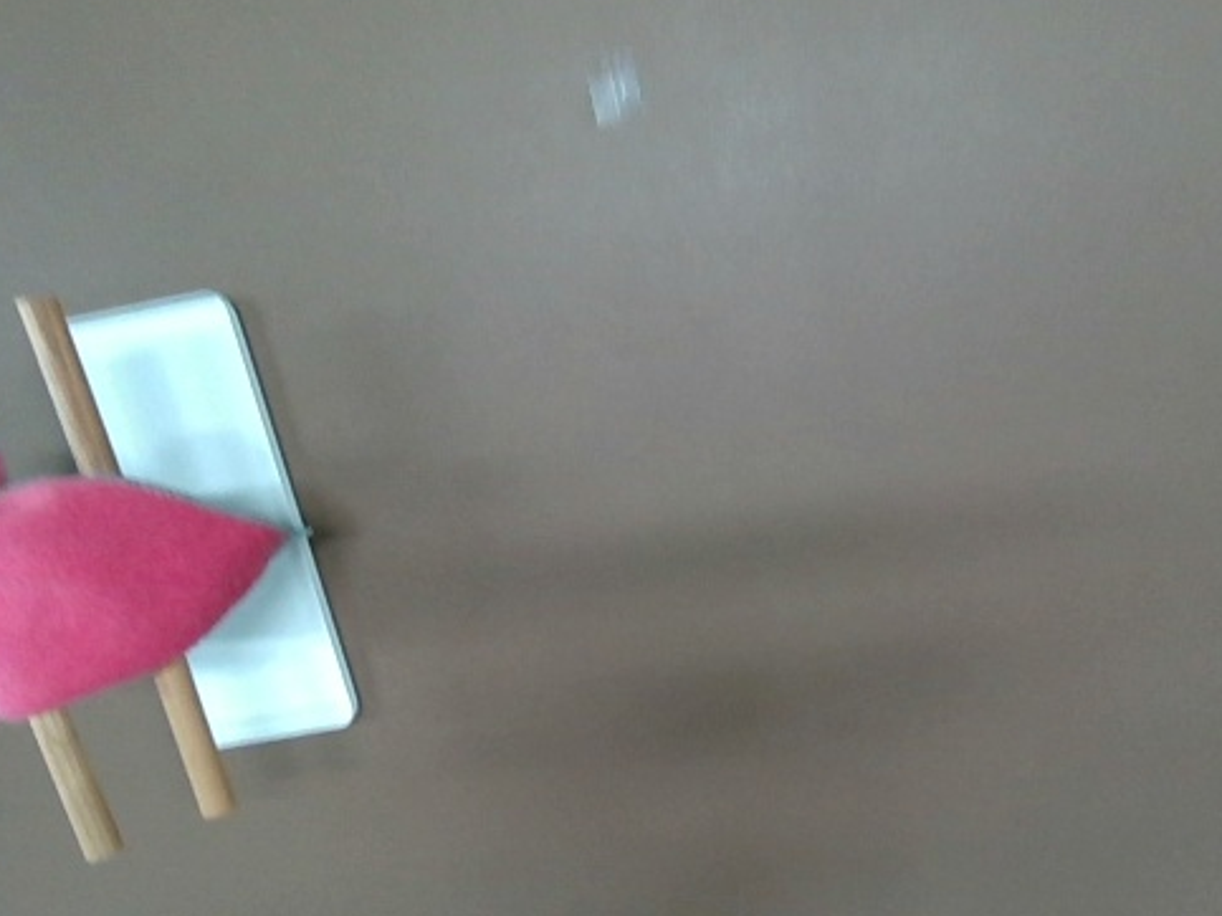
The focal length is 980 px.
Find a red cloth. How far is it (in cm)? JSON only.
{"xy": [69, 585], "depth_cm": 40.8}
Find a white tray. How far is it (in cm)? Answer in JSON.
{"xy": [170, 375], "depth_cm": 51.2}
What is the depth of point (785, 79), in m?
0.471
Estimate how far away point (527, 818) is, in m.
0.579
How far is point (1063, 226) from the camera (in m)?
0.486
